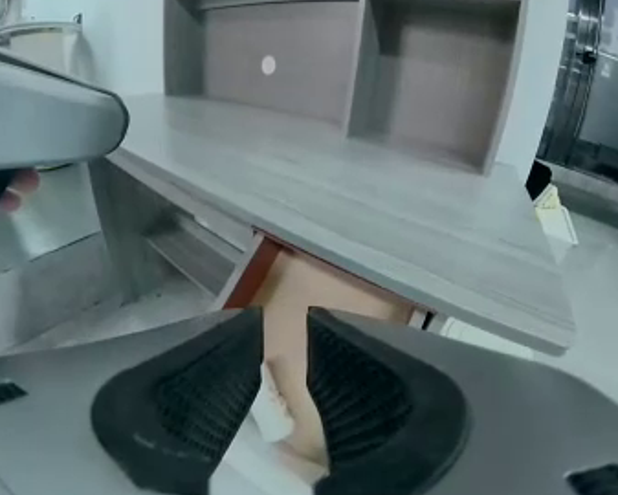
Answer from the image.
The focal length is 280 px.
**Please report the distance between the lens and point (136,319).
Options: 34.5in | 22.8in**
34.5in

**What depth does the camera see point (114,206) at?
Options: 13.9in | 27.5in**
27.5in

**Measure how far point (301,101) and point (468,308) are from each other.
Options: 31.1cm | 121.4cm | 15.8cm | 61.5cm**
61.5cm

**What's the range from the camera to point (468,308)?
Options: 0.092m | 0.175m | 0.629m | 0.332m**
0.175m

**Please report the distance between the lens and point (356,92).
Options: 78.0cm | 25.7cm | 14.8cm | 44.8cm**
44.8cm

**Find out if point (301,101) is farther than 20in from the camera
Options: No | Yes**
Yes

